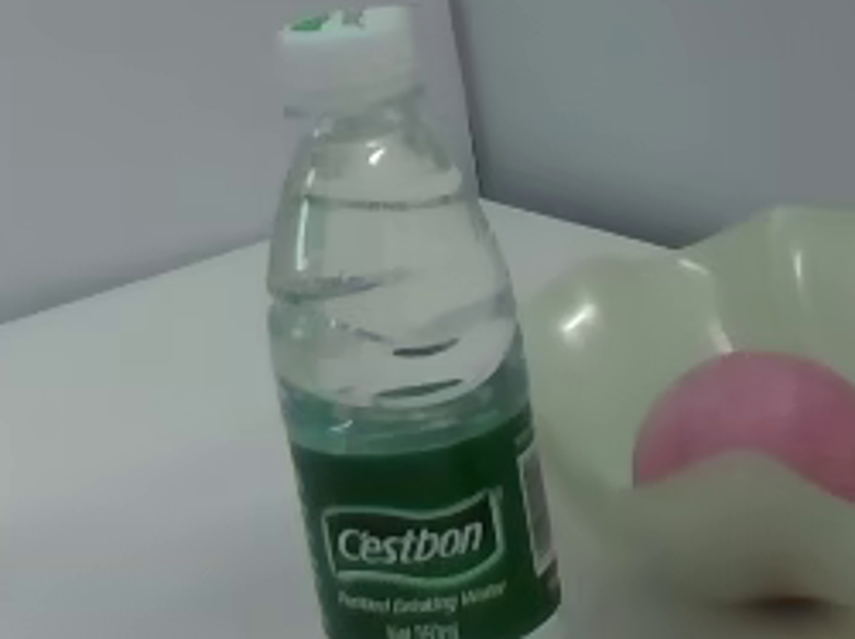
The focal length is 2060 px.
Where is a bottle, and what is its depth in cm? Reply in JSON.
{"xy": [391, 322], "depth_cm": 46.9}
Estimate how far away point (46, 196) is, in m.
0.936
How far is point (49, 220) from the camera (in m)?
0.940
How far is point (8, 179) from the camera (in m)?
0.928
